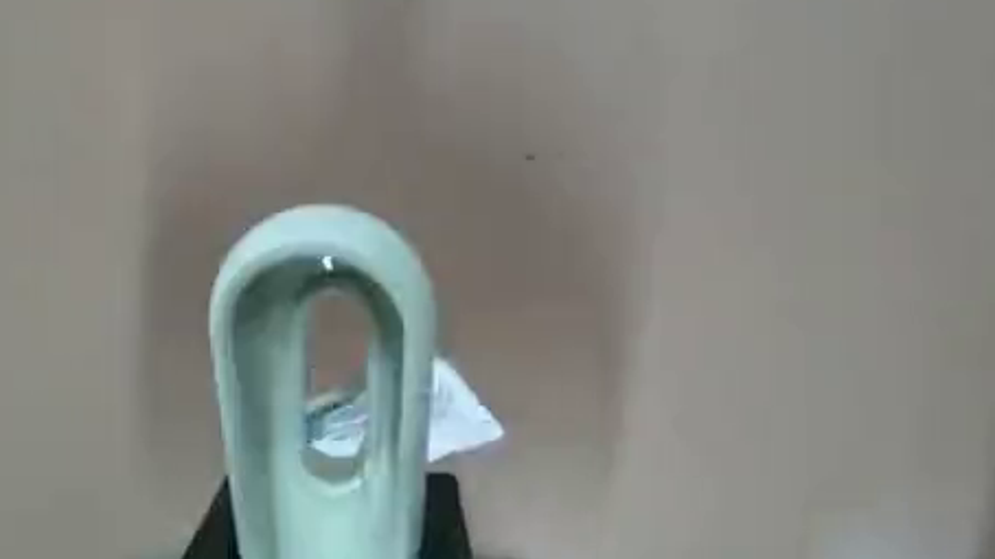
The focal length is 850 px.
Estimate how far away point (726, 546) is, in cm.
45.9
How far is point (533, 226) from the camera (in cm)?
42.8
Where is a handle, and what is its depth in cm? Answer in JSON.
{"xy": [329, 527], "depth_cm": 15.0}
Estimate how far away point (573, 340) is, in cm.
43.9
